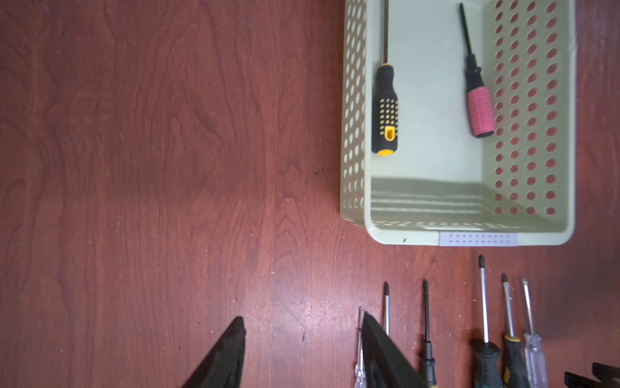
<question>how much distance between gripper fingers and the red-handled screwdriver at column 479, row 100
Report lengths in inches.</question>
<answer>12.4</answer>
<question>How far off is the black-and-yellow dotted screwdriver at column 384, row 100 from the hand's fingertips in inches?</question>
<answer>8.6</answer>
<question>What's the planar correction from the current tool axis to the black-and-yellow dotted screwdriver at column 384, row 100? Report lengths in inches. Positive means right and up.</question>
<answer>3.3, 2.7</answer>
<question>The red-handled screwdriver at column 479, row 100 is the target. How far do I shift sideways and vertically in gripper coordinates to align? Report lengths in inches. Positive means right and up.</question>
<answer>8.3, 2.6</answer>
